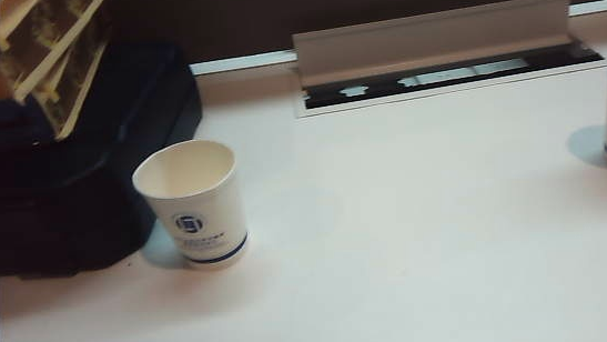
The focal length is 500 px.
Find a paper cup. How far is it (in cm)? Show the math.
Location: (185, 181)
Edges: (168, 147), (241, 251)
Size in pixels = √((241 − 168)² + (251 − 147)²) = 127 px
True size ≈ 9.8 cm
Distance = focal length × true size / size in pixels = 500 × 9.8 / 127 = 38.6 cm
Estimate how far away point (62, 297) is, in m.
0.396
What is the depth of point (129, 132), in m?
0.417
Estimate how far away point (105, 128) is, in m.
0.414
